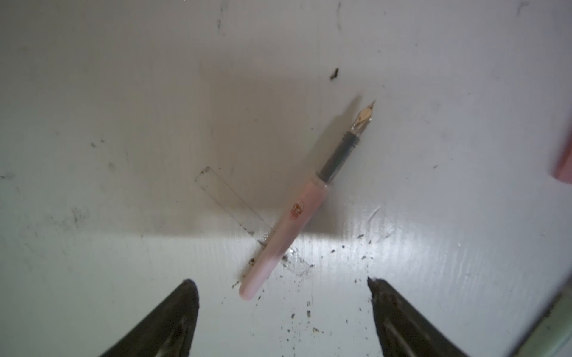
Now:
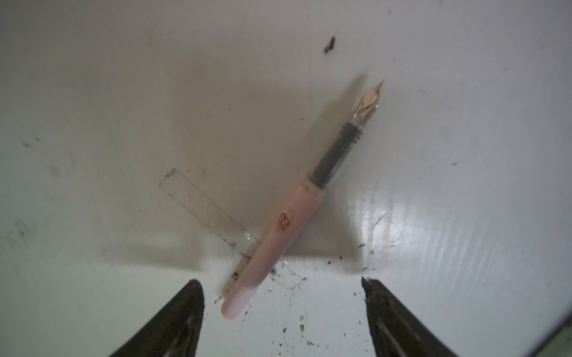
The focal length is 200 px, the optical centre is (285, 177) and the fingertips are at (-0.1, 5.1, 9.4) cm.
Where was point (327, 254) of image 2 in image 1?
[331, 243]
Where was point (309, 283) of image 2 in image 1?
[316, 270]
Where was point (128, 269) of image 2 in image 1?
[160, 252]
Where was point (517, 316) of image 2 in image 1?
[500, 306]
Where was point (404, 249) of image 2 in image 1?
[397, 240]
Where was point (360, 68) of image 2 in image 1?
[358, 91]
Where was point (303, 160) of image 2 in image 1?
[313, 160]
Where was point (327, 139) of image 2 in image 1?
[333, 143]
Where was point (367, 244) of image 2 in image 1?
[365, 235]
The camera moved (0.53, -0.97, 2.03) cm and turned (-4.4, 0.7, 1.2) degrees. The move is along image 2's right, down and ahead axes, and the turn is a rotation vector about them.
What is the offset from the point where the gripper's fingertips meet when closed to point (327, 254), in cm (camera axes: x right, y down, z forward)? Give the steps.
Same point in image 1: (331, 243)
Lens distortion: small
Corrected for the turn = (331, 243) rotated by (4.4, -0.7, -1.2) degrees = (329, 225)
Disparity in y = 225 − 254 = -29 px
Pixels from centre = 225 − 177 = 48 px
Depth = (focal length × move down − pixels from centre × move ahead) / disparity = (200 × (-0.97) − 48 × 2.03) / (-29) = (-194 − 97.44) / (-29) = -291.44 / (-29) = 10.0 cm
Right of the camera ≈ 2.1 cm
Down from the camera ≈ 3.6 cm
From the fingertips = (right, down, depth) − fingertips = (2.1, 3.6, 10.0) − (-0.1, 5.1, 9.4) = (2.2, -1.5, 0.6) cm
Between the fingers? maybe
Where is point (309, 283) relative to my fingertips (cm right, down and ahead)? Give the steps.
Same point in image 1: (316, 270)
Lens distortion: small
Corrected for the turn = (316, 270) rotated by (4.4, -0.7, -1.2) degrees = (314, 251)
Disparity in y = 251 − 283 = -32 px
Pixels from centre = 251 − 177 = 74 px
Depth = (focal length × move down − pixels from centre × move ahead) / disparity = (200 × (-0.97) − 74 × 2.03) / (-32) = (-194 − 150.22) / (-32) = -344.22 / (-32) = 10.8 cm
Right of the camera ≈ 1.3 cm
Down from the camera ≈ 5.4 cm
From the fingertips = (right, down, depth) − fingertips = (1.3, 5.4, 10.8) − (-0.1, 5.1, 9.4) = (1.4, 0.3, 1.4) cm
Between the fingers? maybe
